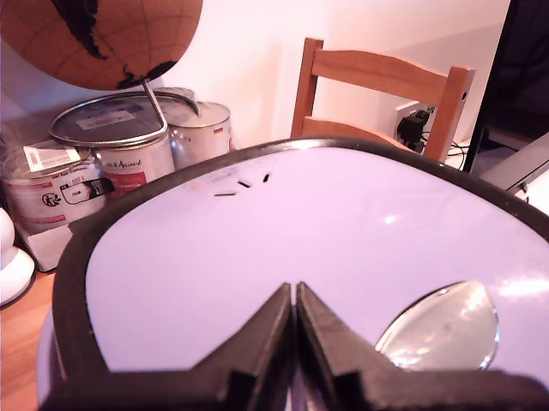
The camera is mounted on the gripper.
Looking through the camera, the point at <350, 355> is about 8.4cm away.
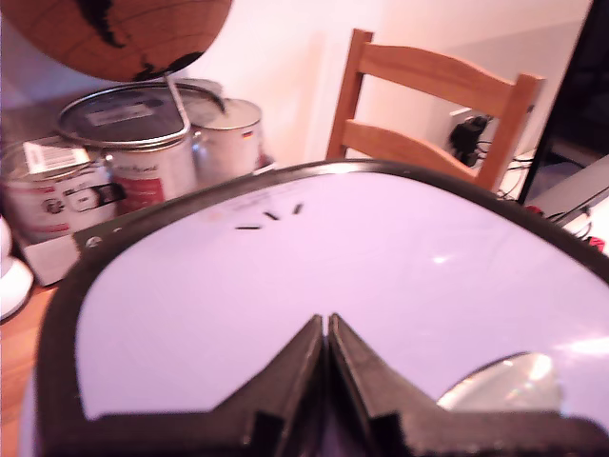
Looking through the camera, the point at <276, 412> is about 7.8cm away.
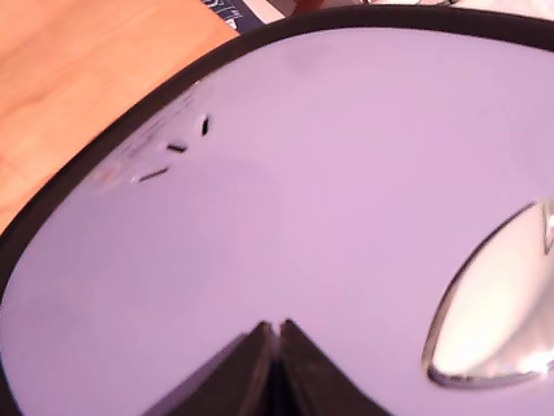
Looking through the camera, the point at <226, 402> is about 9.4cm away.
